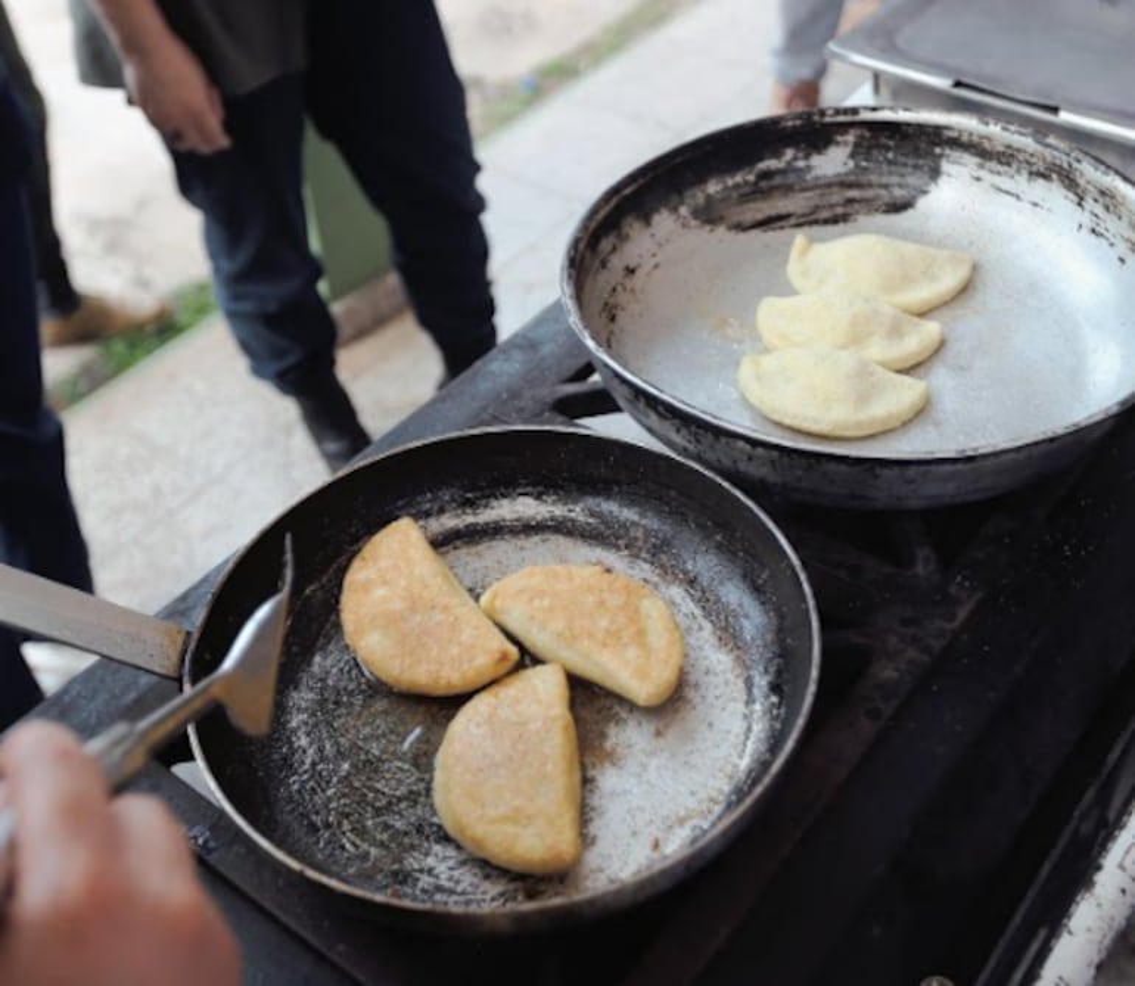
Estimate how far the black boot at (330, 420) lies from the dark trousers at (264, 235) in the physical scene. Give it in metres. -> It comes to 0.48 m.
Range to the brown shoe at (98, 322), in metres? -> It's about 4.03 m away.
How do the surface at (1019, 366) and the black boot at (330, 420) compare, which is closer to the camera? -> The surface at (1019, 366) is the nearer one.
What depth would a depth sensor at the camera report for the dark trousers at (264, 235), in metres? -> The depth is 2.87 m.
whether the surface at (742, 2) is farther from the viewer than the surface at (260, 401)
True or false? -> True.
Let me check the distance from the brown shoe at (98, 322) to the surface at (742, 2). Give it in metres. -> The distance is about 2.31 m.
